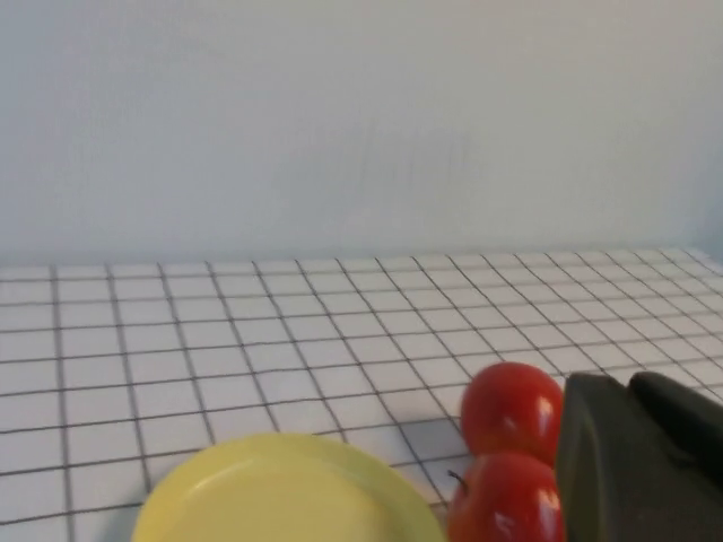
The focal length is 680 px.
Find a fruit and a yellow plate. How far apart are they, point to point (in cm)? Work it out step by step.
Fruit: at (511, 401), depth ≈ 48.1 cm
Yellow plate: at (262, 488), depth ≈ 46.0 cm
Difference across the image ≈ 17.9 cm
Depth difference = 48.1 - 46.0 = 2.1 cm
Total distance = sqrt(difference across the image^2 + depth difference^2) = sqrt(17.9^2 + 2.1^2) = 18.0 cm
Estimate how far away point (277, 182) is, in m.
0.690
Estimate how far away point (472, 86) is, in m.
0.715
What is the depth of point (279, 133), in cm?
66.1
